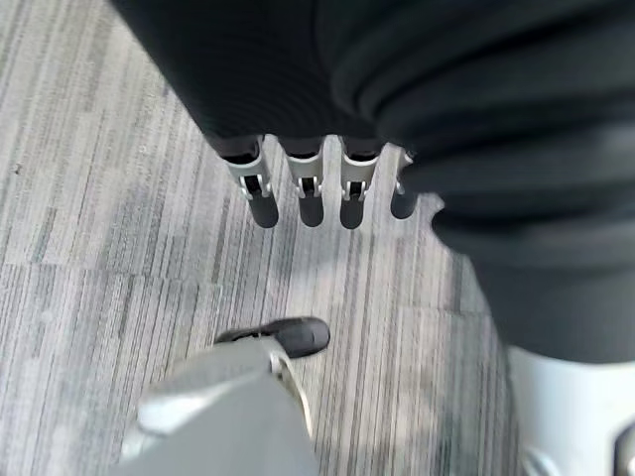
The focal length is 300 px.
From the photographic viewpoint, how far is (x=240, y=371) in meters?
0.227

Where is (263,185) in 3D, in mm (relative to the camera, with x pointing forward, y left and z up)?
(147, 31, 31)

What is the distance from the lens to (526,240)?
0.051 m

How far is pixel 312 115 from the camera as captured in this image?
0.081 meters

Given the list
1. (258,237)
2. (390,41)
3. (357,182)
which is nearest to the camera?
(390,41)

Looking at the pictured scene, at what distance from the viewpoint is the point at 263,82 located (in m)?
0.069

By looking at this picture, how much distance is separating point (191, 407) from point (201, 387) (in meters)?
0.019

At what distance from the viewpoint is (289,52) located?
61 millimetres

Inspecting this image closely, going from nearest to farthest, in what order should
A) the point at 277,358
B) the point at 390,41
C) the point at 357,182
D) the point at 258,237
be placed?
1. the point at 390,41
2. the point at 357,182
3. the point at 277,358
4. the point at 258,237

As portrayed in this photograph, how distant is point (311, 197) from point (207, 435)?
5.37 inches

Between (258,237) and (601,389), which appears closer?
(601,389)

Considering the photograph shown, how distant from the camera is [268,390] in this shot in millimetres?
207

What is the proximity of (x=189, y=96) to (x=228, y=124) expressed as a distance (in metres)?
0.012

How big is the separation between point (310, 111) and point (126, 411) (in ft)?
1.738

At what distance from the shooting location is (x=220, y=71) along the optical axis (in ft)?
0.218

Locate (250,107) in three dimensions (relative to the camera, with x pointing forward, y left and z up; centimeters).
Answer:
(7.8, 2.0, 3.7)

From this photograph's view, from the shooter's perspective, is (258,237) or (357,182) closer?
(357,182)

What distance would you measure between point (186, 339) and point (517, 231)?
0.483 meters

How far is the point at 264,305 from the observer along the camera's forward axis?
0.462m

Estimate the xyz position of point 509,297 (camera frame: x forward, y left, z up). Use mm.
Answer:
(62, -38, -10)

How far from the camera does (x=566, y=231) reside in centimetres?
4.9

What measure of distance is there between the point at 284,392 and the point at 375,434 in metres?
0.320
